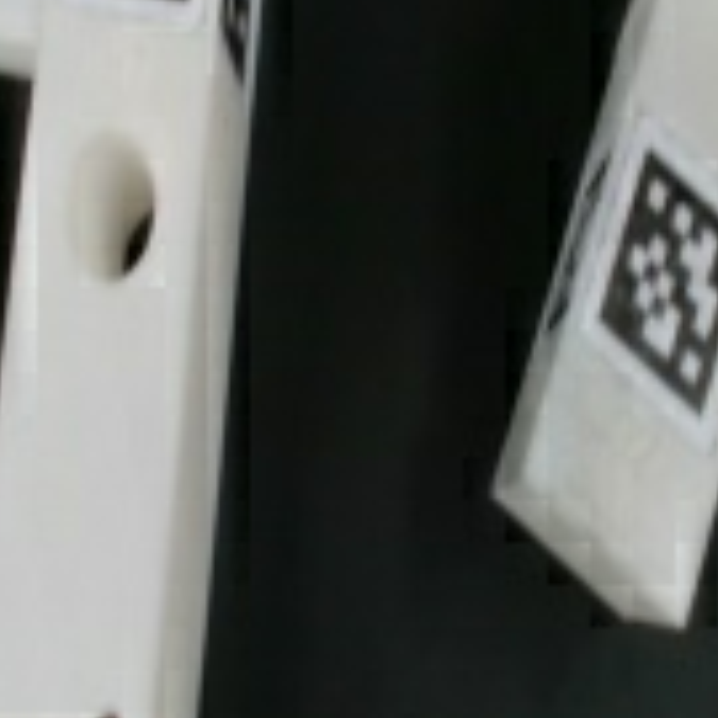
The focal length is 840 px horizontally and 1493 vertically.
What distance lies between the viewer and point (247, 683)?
0.167 m

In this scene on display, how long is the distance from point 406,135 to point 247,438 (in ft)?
0.159

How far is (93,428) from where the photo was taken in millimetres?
144

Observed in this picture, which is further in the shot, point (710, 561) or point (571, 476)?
point (710, 561)

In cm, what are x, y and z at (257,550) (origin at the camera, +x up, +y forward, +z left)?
(-2.1, 16.9, 2.0)

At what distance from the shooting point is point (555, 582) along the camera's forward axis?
16.5 cm

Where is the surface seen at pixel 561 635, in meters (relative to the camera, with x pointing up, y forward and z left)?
(-0.031, 0.164, -0.040)

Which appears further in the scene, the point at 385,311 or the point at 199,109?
the point at 385,311

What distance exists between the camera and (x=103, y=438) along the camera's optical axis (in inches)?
5.66

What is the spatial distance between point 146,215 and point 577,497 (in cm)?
9.1

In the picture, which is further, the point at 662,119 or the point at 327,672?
the point at 327,672

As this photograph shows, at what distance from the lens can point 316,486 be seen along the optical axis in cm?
17.0

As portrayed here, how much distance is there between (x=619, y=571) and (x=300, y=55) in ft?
0.297

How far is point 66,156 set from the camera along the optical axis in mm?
150

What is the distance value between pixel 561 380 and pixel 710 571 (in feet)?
0.164

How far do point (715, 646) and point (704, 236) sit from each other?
0.165 feet

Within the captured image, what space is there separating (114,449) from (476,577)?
6.9 centimetres

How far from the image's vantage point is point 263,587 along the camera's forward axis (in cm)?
16.8

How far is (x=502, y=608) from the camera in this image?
6.50 inches

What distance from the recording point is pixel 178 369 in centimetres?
14.5

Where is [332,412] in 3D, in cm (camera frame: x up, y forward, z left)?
(-0.6, 17.1, 0.5)
